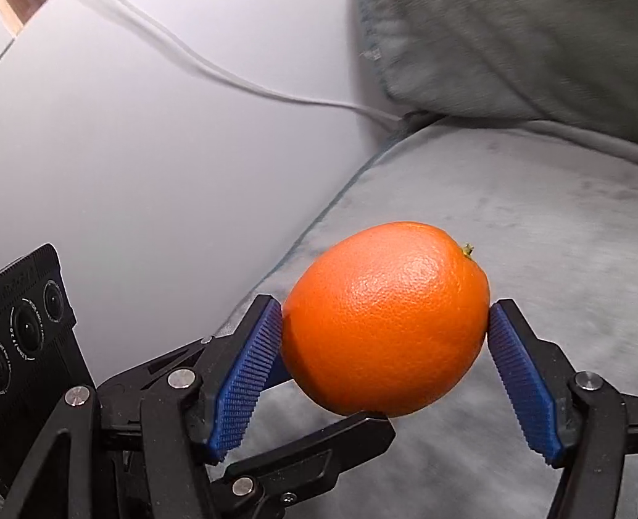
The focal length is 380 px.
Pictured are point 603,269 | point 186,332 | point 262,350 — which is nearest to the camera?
point 262,350

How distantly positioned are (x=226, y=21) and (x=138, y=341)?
1.185ft

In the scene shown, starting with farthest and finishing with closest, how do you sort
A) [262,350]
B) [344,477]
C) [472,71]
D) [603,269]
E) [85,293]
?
[85,293] > [472,71] > [344,477] > [603,269] > [262,350]

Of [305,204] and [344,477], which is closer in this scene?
[344,477]

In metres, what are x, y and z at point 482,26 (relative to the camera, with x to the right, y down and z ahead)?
(0.131, -0.192, 0.251)

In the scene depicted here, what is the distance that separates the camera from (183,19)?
0.299 m

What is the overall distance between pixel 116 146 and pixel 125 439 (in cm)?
33.0

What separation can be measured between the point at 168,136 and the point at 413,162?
0.843ft

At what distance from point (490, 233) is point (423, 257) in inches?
7.66

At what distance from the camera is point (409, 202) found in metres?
0.354

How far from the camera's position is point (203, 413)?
0.246 ft

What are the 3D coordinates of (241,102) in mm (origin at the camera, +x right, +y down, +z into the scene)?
(-84, -157, 361)

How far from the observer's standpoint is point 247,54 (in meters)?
0.341

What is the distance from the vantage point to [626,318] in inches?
6.56

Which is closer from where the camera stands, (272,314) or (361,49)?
(272,314)

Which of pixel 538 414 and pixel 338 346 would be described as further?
pixel 338 346

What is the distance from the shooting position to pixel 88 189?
326mm

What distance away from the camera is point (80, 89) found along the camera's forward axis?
0.285 metres

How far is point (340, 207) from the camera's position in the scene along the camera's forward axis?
423 mm

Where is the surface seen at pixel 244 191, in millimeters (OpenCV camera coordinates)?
(-81, -71, 401)

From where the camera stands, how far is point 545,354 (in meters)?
0.078

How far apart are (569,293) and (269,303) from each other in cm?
19.3

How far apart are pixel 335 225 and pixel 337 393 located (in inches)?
12.23
